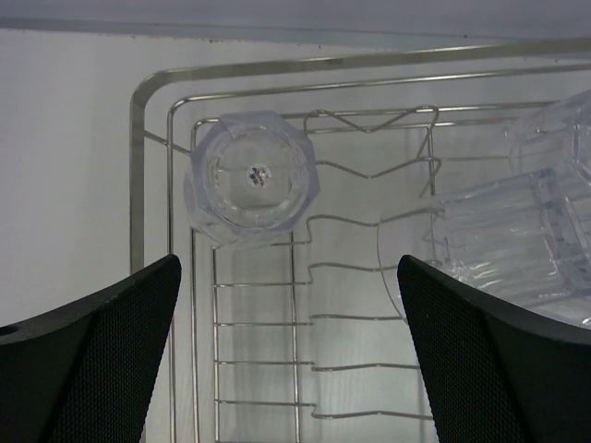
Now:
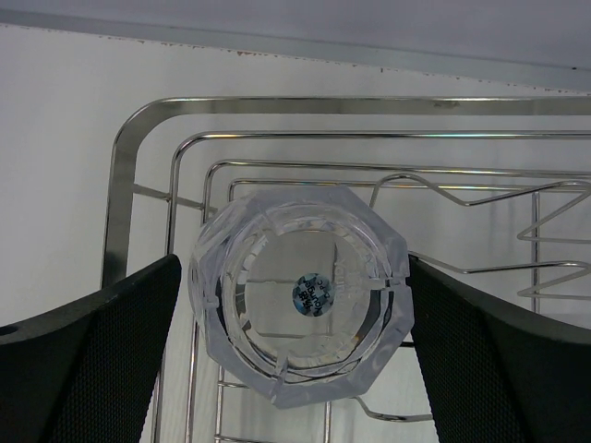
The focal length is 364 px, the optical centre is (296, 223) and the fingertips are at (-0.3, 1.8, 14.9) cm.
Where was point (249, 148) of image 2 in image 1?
[220, 107]
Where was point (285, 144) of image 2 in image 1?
[245, 101]
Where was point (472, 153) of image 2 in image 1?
[373, 98]
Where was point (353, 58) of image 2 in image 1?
[298, 39]
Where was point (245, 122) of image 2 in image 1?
[215, 85]
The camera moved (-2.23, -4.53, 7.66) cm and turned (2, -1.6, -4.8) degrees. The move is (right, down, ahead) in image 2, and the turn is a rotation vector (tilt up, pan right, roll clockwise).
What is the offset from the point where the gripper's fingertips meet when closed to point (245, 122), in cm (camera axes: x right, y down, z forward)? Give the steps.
In image 1: (215, 85)
Lens distortion: small
Corrected for the turn = (215, 85) rotated by (-2, 1.6, 4.8) degrees = (238, 94)
Disparity in y = 94 - 122 = -28 px
Pixels from centre = 94 - 223 = -129 px
Depth = (focal length · move down - pixels from centre · move ahead) / disparity = (364 · (-4.53) - (-129) · 7.66) / (-28) = (-1648.92 - (-988.14)) / (-28) = -660.78 / (-28) = 23.6 cm
Right of the camera = (x - centre x) · depth / focal length = (245 - 296) · 23.6 / 364 = -3.3 cm
Down from the camera = (y - centre y) · depth / focal length = (122 - 223) · 23.6 / 364 = -6.5 cm
Offset = (right, down, depth) - fingertips = (-3.3, -6.5, 23.6) - (-0.3, 1.8, 14.9) = (-3.0, -8.3, 8.7) cm
Between the fingers? no
